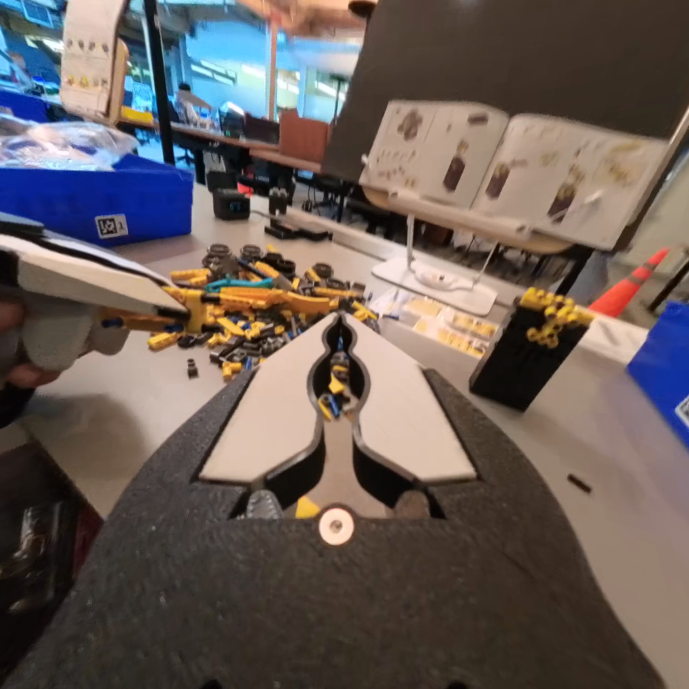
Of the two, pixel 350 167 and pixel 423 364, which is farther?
pixel 350 167

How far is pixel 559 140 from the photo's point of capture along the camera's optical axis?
1.225ft

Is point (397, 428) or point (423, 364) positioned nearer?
point (397, 428)

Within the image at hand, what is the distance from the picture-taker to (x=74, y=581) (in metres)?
0.189

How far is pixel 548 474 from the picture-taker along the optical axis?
237 mm

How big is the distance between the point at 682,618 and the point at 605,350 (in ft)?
1.296

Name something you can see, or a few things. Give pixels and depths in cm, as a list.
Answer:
- white stand [459,293]: 54.5 cm

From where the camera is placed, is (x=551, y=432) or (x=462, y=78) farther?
(x=462, y=78)

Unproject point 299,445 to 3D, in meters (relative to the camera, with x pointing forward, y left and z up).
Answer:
(0.071, 0.011, -0.025)

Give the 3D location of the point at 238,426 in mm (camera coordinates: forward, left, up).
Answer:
(76, 28, -22)

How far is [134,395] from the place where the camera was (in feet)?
0.737

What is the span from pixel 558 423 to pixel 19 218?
0.457 metres

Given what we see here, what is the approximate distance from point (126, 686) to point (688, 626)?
11.19 inches

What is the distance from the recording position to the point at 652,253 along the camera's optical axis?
15.151ft

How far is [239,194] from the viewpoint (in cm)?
66.3

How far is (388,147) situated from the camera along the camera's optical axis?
0.462m

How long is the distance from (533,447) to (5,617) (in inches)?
14.86

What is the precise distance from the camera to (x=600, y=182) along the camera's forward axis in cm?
36.6
